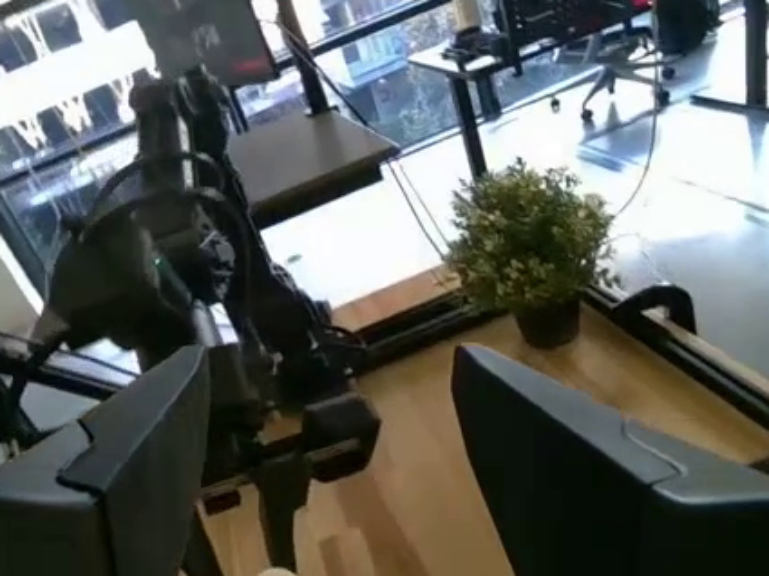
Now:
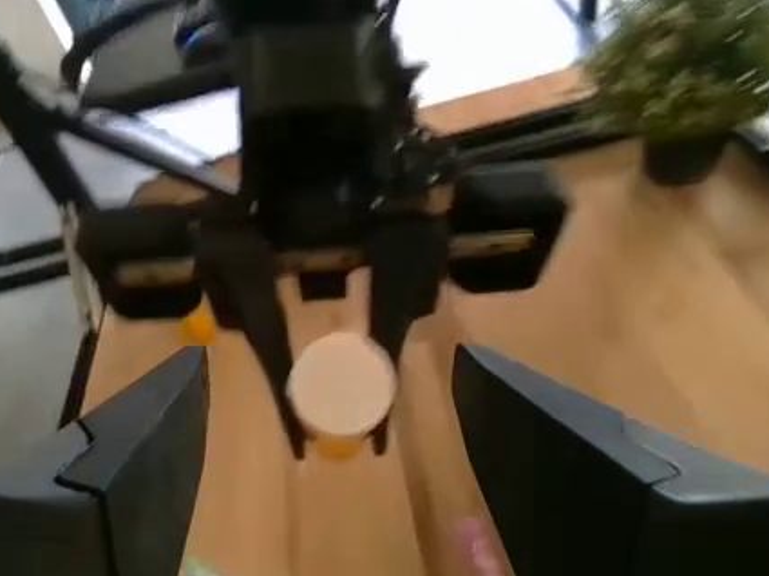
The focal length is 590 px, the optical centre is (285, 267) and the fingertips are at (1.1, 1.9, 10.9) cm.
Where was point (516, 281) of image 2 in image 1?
[354, 467]
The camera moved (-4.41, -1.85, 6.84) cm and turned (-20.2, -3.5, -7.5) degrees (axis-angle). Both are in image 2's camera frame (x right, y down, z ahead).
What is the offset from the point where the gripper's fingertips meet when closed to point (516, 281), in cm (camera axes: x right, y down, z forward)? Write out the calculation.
Same point in image 1: (354, 467)
Lens distortion: small
Corrected for the turn = (354, 467) rotated by (20.2, 3.5, 7.5) degrees = (374, 262)
Shift in x = 374 - 516 = -142 px
Pixels from centre = 374 - 285 = 89 px
Depth = (focal length * move right - pixels from centre * move ahead) / shift = (590 * (-4.41) - 89 * 6.84) / (-142) = (-2601.9 - 608.76) / (-142) = -3210.66 / (-142) = 22.6 cm
Right of the camera = (x - centre x) * depth / focal length = (516 - 285) * 22.6 / 590 = 8.8 cm
Down from the camera = (y - centre y) * depth / focal length = (281 - 267) * 22.6 / 590 = 0.5 cm
Offset = (right, down, depth) - fingertips = (8.8, 0.5, 22.6) - (1.1, 1.9, 10.9) = (7.7, -1.4, 11.7) cm
Would closing now pinch that exact spot? no
